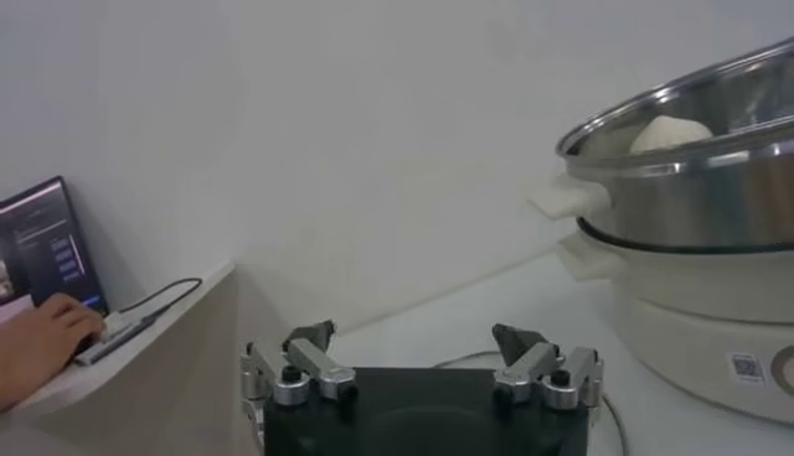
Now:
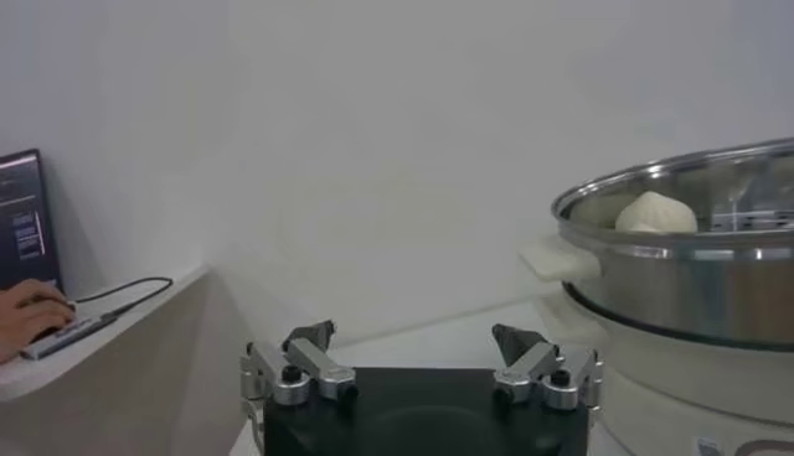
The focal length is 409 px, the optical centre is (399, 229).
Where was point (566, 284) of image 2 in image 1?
[580, 221]
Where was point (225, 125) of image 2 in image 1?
[228, 124]
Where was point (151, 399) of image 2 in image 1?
[204, 396]
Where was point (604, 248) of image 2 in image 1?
[612, 176]
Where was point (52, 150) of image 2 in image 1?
[74, 175]
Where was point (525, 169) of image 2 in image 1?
[531, 119]
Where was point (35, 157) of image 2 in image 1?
[60, 184]
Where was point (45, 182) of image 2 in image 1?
[73, 206]
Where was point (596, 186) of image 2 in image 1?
[602, 121]
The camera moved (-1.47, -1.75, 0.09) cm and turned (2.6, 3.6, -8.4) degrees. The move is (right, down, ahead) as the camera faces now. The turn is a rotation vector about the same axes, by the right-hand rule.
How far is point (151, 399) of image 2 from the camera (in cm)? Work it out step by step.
Match in image 1: (204, 396)
Lens distortion: small
Without the rotation = (204, 396) rotated by (-2.6, -3.6, 8.4) degrees = (142, 390)
Shift in x = 142 − 151 = -9 px, too small to triangulate
Depth by eye ≈ 75.0 cm
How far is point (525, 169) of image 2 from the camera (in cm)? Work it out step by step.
Match in image 1: (531, 119)
Lens distortion: small
Without the rotation = (531, 119) rotated by (-2.6, -3.6, 8.4) degrees = (515, 158)
Shift in y = 158 − 169 = -11 px
Pixels from centre = 158 − 229 = -71 px
Depth = (focal length × move down − pixels from centre × move ahead) / shift = (409 × (-1.75) − (-71) × 0.09) / (-11) = (-715.75 − (-6.39)) / (-11) = -709.36 / (-11) = 64.5 cm
